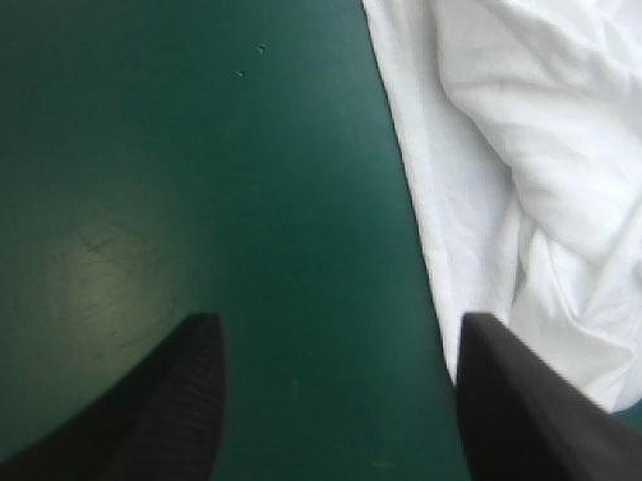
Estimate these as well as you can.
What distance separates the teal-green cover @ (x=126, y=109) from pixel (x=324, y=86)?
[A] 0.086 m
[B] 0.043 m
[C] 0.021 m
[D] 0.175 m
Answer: A
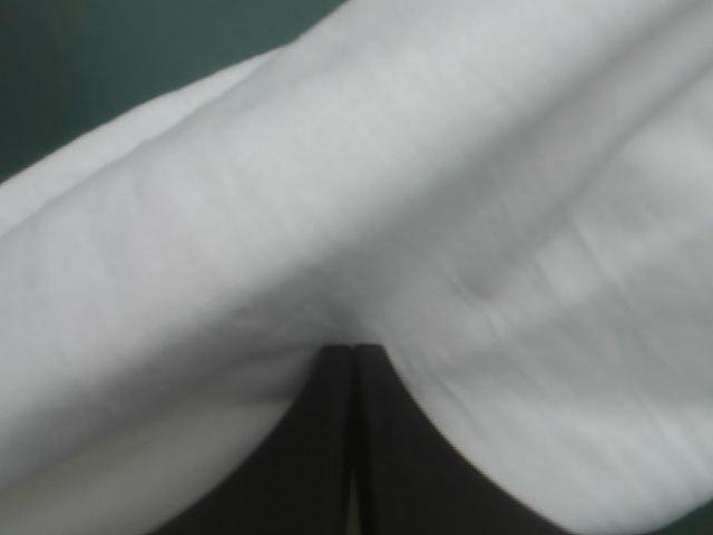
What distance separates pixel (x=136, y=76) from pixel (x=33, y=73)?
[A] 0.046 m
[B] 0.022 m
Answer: B
